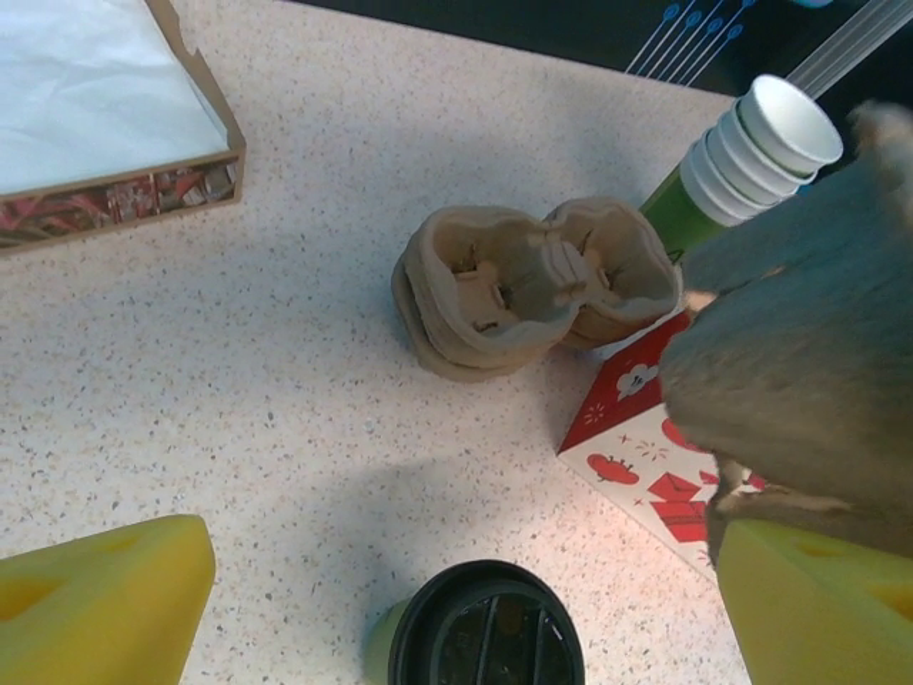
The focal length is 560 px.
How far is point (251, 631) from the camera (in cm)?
29.8
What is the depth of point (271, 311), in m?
0.381
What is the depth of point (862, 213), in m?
0.081
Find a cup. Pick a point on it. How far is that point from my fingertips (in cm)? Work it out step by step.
Where the fingertips would meet: pixel (463, 545), depth: about 9.3 cm
Cup: pixel (788, 124), depth: about 42.6 cm
Ahead = object depth - fingertip depth = 42.6 - 9.3 = 33.3 cm
Right of the fingertips: about 25.6 cm
Down from the fingertips: about -20.2 cm
Total distance = sqrt(ahead^2 + right^2 + down^2) = sqrt(33.3^2 + 25.6^2 + (-20.2)^2) = 46.6 cm
